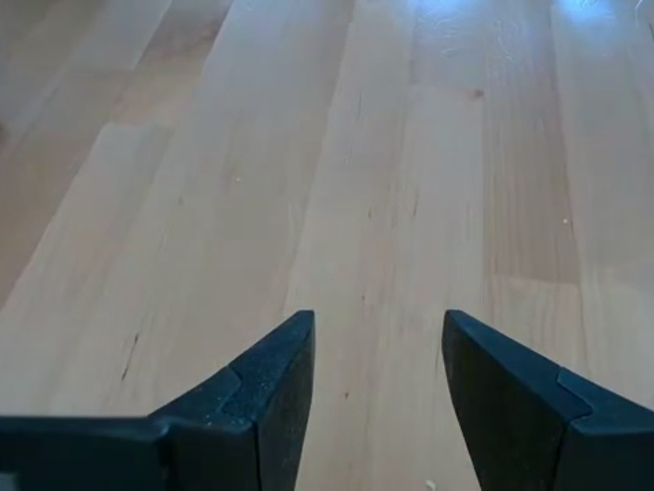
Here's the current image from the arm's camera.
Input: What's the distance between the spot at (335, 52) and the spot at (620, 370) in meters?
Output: 0.252m
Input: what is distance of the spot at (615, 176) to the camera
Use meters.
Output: 0.241m
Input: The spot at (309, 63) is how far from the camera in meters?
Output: 0.299m
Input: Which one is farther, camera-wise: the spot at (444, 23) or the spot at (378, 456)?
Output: the spot at (444, 23)
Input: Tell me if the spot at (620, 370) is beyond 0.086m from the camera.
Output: yes
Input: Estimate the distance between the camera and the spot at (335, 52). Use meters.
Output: 0.303m
